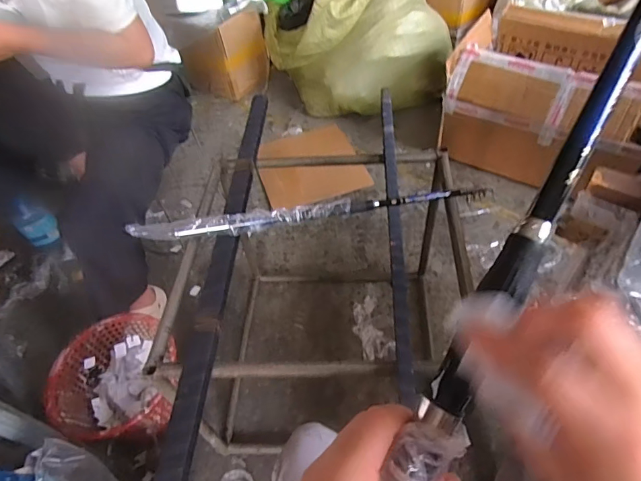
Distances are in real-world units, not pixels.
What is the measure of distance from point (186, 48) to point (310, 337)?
136.4cm

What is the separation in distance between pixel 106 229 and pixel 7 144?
2.230 feet

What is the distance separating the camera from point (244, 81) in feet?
6.52

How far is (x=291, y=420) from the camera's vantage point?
42.34 inches

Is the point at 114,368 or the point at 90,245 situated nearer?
the point at 90,245

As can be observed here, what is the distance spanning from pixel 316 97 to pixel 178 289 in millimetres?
1272

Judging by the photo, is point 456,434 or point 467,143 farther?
point 467,143

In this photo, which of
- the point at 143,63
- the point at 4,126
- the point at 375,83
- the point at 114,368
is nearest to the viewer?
the point at 143,63

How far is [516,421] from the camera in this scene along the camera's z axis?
0.20 m

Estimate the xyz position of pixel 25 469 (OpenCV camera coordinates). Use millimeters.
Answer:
(-478, 371, 697)

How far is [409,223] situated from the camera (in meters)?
1.49

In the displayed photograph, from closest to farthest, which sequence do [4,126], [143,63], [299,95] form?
[143,63], [4,126], [299,95]

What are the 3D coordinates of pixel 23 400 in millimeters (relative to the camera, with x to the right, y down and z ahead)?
(-724, 390, 1049)

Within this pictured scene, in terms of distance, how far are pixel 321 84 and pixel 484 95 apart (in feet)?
2.23

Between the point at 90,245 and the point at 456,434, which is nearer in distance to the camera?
the point at 456,434

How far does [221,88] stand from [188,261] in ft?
4.56

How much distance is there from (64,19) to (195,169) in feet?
2.85

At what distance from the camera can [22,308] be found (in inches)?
53.67

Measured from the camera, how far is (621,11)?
4.773ft

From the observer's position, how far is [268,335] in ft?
4.04

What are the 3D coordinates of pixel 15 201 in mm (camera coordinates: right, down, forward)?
(-978, -126, 1377)

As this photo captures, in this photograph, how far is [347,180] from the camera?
1623 mm

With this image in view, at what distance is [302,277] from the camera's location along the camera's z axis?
4.460 feet
